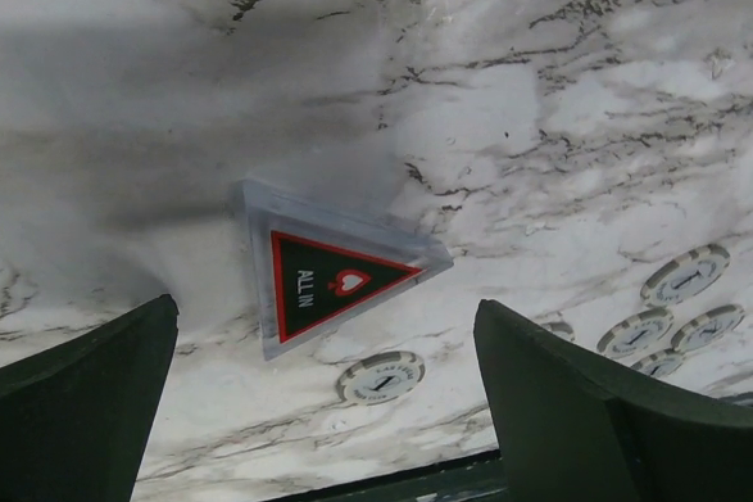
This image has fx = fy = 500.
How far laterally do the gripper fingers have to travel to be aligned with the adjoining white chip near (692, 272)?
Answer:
right 16 cm
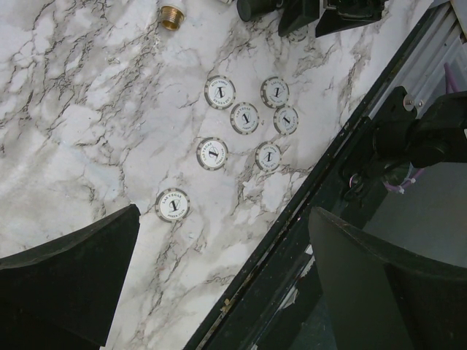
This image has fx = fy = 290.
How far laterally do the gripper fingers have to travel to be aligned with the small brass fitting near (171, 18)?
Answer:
left 6 cm
